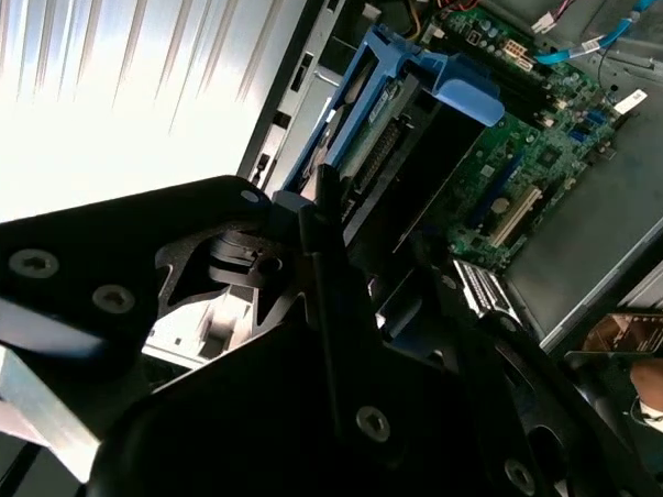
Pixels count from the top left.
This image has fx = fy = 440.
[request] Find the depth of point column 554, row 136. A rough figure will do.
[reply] 47cm
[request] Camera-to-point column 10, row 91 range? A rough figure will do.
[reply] 46cm
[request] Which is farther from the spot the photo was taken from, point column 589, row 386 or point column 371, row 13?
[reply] Point column 589, row 386
